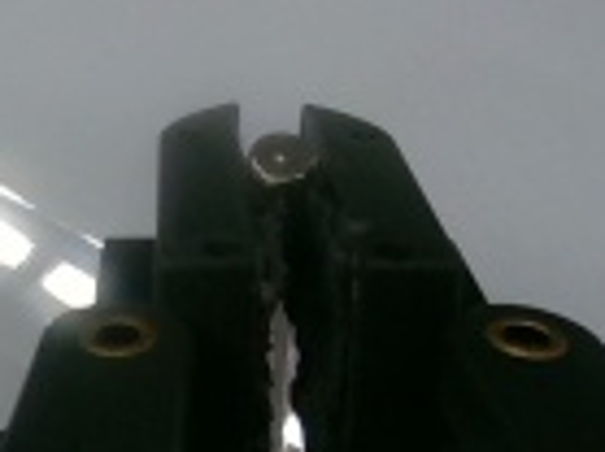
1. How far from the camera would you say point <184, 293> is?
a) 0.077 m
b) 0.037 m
a
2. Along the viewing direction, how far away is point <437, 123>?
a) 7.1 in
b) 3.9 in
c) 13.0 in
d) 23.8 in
a
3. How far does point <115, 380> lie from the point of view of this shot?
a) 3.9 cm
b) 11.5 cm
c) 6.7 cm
c
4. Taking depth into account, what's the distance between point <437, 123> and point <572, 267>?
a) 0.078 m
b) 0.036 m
b
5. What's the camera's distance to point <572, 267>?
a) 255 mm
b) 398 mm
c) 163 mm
c
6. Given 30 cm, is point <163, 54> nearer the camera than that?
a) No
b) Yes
b
